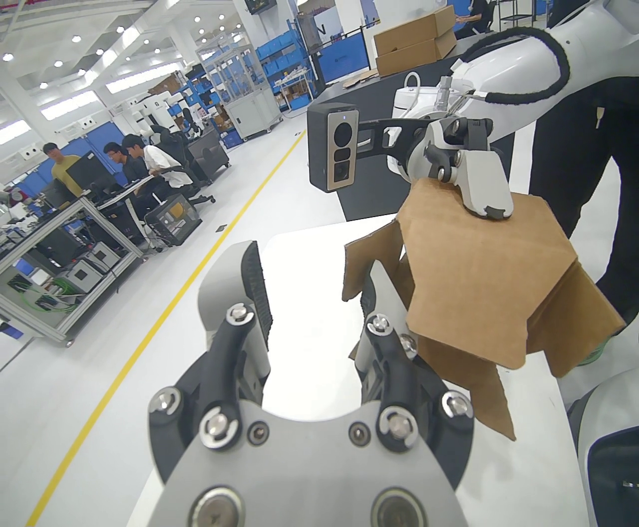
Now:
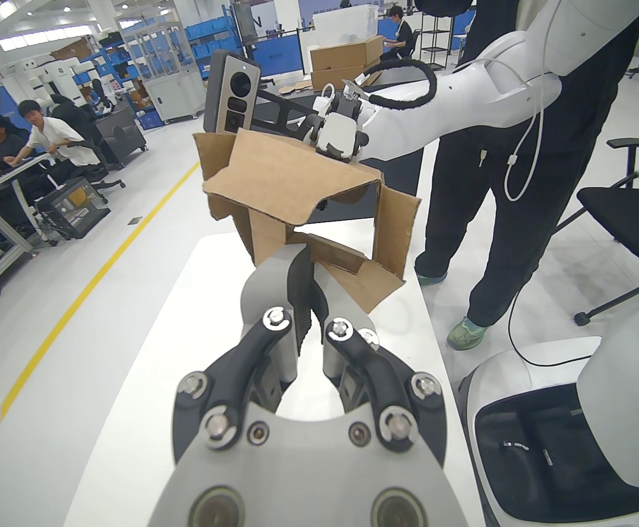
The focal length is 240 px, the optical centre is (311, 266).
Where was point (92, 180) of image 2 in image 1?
[187, 196]
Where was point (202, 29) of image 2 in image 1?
[271, 47]
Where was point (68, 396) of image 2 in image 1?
[166, 378]
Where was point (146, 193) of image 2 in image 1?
[229, 204]
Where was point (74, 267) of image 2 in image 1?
[174, 269]
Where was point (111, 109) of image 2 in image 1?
[200, 133]
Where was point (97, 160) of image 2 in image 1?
[190, 181]
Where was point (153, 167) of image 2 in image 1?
[235, 180]
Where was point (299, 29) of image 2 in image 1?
[363, 26]
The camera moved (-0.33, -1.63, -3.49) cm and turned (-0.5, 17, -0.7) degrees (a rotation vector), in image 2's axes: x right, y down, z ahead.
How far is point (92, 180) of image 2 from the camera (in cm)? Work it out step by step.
In image 1: (187, 196)
Lens distortion: too large to triangulate
Depth: about 264.7 cm
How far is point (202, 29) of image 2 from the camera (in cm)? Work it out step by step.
In image 1: (271, 47)
Lens distortion: too large to triangulate
Depth: about 440.9 cm
